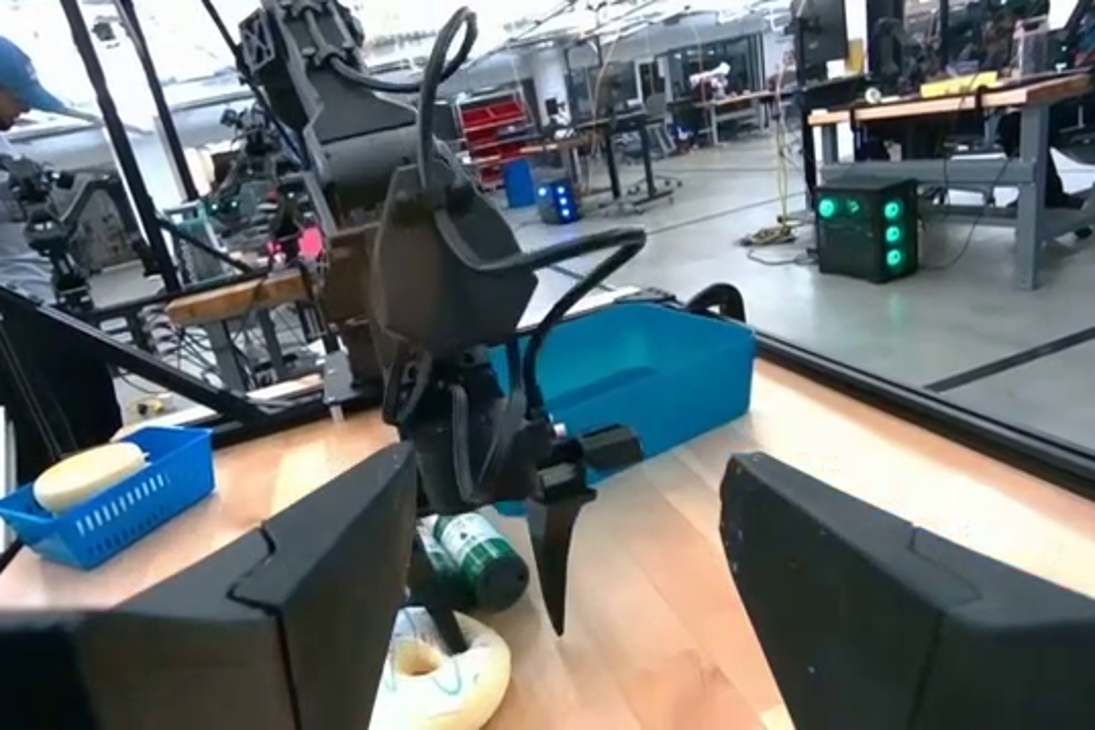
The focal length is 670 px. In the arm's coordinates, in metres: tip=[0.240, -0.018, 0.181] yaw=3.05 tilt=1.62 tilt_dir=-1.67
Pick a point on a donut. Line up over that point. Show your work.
Donut: pixel (443, 680)
Spot straight below the gripper: below the image
Error right in the image ≈ -0.080 m
Error up in the image ≈ 0.144 m
Image right, in the arm's axes = (cos(yaw), sin(yaw)) = (cos(3.05), sin(3.05)) = (-0.996, 0.091)
Image up, in the arm's axes = (-sin(yaw), cos(yaw)) = (-0.091, -0.996)
Move = error right · image right + error up · image up = -0.080 · (-0.996, 0.091) + 0.144 · (-0.091, -0.996) = (0.067, -0.151) m
Target = tip + move = (0.240, -0.018) + (0.067, -0.151) = (0.307, -0.169) m
Length of the move = √(0.067² + (-0.151)²) = 0.165 m
Already lined up (within 0.02 m)? 0.165 ≥ 0.02, so no
